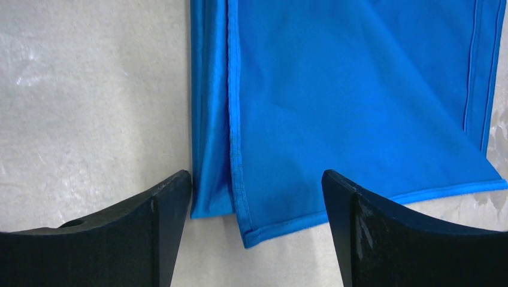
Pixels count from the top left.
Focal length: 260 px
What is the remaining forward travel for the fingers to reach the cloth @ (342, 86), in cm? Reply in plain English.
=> In the pointing direction, the distance still to close between the jaws and the cloth is 6.0 centimetres.
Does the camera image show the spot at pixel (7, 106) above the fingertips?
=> Yes.
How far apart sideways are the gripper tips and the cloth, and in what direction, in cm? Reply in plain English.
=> To be in line with the cloth, the fingertips should slide 5.8 centimetres right.
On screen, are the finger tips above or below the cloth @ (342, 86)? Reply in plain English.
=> In the frame, the finger tips are below the cloth @ (342, 86).
